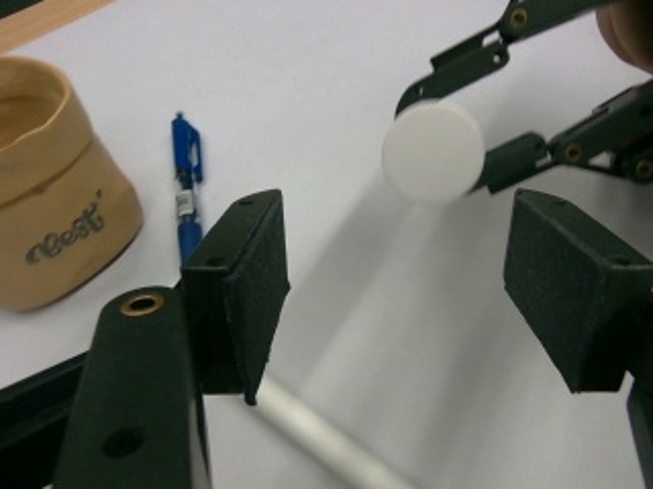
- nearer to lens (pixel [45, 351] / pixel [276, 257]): Pixel [276, 257]
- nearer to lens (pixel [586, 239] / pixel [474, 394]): Pixel [586, 239]
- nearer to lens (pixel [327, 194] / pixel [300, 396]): Pixel [300, 396]
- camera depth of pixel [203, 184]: 26 centimeters
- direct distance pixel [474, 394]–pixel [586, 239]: 11 centimeters
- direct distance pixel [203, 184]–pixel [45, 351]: 11 centimeters
